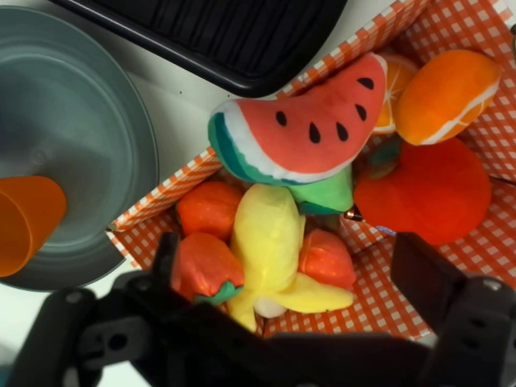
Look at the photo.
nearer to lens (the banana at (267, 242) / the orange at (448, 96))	The orange.
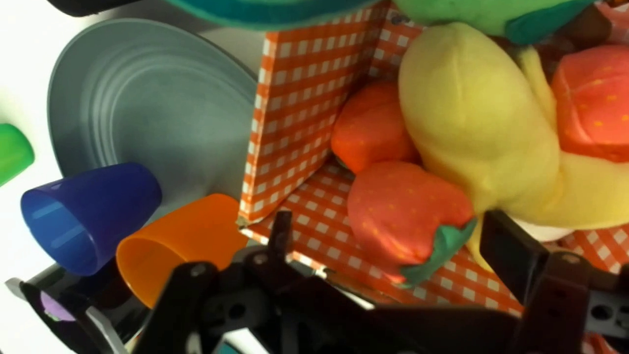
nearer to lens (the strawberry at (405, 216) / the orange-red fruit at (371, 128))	The strawberry.
